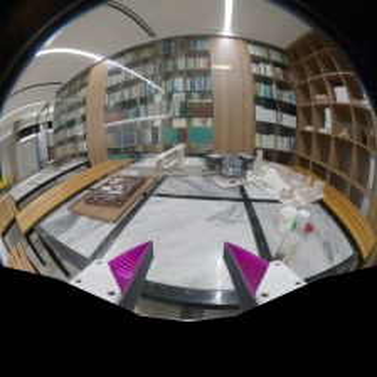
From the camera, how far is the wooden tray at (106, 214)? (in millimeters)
Around 655 mm.

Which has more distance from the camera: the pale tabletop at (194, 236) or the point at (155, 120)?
The point at (155, 120).

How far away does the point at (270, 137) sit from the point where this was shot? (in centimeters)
Around 225.7 cm.

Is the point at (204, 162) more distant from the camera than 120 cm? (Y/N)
Y.

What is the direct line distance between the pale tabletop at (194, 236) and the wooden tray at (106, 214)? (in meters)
Around 0.452 m.

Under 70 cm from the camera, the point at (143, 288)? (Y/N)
Y.

